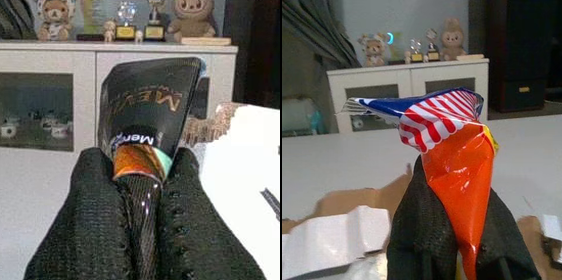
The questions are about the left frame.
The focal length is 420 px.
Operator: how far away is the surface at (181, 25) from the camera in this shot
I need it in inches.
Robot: I'd say 50.0 in.
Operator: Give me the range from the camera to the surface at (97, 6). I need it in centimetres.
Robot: It's roughly 128.3 cm from the lens.
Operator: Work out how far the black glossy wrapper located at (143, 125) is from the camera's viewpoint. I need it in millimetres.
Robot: It's 103 mm away.
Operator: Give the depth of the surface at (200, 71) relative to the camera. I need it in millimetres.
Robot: Around 131 mm.
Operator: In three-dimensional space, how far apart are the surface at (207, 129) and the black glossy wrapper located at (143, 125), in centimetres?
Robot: Close to 5.5 cm.
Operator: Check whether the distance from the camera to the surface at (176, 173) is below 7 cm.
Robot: No
